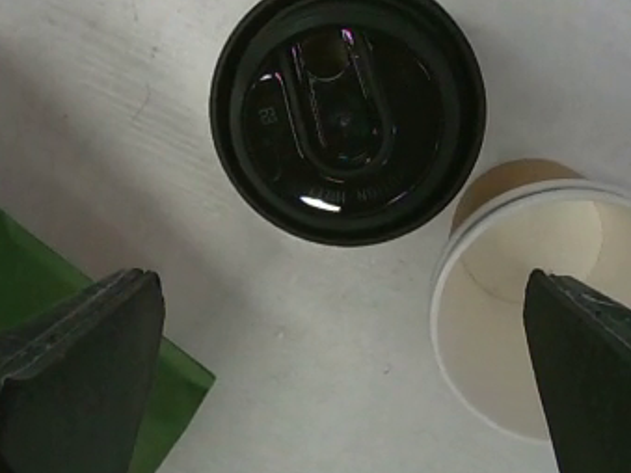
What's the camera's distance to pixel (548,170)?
~31.0 centimetres
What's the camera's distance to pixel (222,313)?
~36.3 centimetres
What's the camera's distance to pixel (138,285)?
~13.4 centimetres
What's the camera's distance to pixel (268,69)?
~21.8 centimetres
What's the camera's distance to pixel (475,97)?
~22.1 centimetres
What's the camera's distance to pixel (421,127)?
~21.9 centimetres
